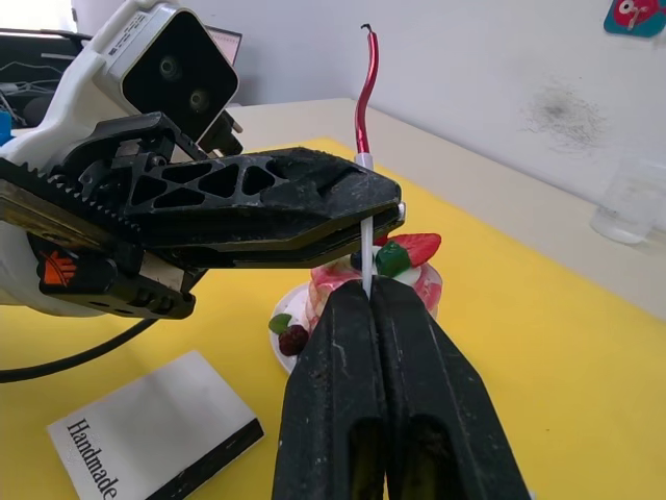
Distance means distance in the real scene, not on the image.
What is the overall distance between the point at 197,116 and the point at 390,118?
0.74 meters

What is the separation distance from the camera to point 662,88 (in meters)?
0.54

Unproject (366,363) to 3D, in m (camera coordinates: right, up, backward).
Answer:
(0.005, -0.018, -0.065)

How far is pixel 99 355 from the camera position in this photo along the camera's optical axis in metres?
0.24

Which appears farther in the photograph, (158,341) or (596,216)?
(596,216)

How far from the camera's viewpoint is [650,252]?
517mm

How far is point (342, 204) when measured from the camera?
0.10 metres

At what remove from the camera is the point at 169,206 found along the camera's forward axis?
0.362ft

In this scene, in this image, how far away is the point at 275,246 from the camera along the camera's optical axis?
0.334 ft

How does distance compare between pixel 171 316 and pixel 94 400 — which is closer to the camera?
pixel 171 316

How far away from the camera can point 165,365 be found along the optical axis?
24.2 centimetres

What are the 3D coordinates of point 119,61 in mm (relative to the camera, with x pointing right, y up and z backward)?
(-76, 66, -140)

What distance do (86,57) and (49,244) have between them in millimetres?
70

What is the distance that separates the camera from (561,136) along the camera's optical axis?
638 mm

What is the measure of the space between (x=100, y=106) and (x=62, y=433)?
0.16 m

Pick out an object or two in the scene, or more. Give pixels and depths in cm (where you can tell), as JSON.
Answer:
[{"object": "strawberry", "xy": [413, 249], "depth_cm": 25.1}, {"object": "cake", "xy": [429, 288], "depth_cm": 24.5}, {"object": "dark red candle", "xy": [363, 93]}]

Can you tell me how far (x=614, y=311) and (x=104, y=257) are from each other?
1.381ft

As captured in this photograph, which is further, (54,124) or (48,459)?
(48,459)
